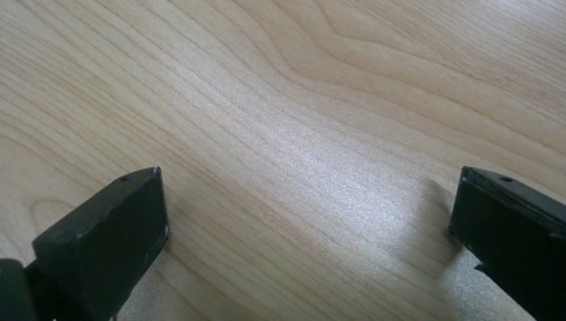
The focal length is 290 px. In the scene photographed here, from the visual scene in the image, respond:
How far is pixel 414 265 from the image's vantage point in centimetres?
9.4

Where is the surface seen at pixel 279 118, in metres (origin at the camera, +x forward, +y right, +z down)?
(0.107, -0.001, -0.015)

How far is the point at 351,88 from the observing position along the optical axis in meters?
0.111

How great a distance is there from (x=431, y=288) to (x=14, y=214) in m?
0.140

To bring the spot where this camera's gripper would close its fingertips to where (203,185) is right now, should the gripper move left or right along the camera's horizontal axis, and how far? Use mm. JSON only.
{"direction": "left", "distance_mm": 36}

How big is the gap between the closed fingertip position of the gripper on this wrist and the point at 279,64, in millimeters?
45

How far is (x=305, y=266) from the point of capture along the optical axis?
0.094 m

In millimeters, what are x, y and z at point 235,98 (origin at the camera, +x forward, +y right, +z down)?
(110, -18, -23)

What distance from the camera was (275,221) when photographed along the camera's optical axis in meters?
0.097

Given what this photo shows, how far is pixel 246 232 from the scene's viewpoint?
9.7 cm

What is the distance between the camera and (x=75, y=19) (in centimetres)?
12.0

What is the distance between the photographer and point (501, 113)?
0.109 meters

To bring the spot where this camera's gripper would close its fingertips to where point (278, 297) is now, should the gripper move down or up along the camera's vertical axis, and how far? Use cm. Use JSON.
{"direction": "down", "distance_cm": 3.7}

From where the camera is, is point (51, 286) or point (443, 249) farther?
point (443, 249)

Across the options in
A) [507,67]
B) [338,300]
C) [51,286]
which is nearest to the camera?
[51,286]

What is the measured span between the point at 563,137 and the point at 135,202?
144 mm

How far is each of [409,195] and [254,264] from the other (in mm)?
57

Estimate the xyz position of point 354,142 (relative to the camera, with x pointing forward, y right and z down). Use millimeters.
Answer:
(105, 26, -6)

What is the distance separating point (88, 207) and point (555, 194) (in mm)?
142

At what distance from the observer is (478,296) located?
91 millimetres

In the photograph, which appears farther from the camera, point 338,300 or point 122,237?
point 338,300

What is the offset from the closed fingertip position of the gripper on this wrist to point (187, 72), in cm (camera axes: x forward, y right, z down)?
(0.0, -4.6, -4.0)

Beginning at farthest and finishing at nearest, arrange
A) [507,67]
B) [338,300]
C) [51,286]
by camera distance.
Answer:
[507,67] > [338,300] > [51,286]

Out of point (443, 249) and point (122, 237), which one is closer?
point (122, 237)

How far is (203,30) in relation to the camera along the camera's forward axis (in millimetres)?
118

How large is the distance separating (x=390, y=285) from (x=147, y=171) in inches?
3.20
